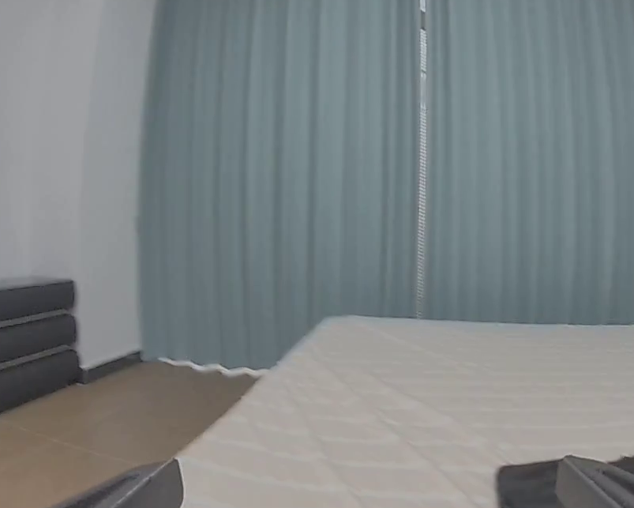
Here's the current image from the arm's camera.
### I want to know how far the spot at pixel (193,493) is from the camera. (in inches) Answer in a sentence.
The camera is separated from the spot at pixel (193,493) by 18.5 in.

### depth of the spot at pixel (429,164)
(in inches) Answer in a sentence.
From where the picture was taken, the spot at pixel (429,164) is about 76.9 in away.

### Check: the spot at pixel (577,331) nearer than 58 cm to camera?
Nope

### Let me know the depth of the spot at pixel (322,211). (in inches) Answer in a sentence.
Measured from the camera, the spot at pixel (322,211) is 83.1 in away.

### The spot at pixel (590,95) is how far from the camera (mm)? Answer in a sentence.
The spot at pixel (590,95) appears at a camera distance of 1709 mm.

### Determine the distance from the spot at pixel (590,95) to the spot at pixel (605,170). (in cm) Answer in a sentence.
The distance from the spot at pixel (590,95) to the spot at pixel (605,170) is 38.8 cm.

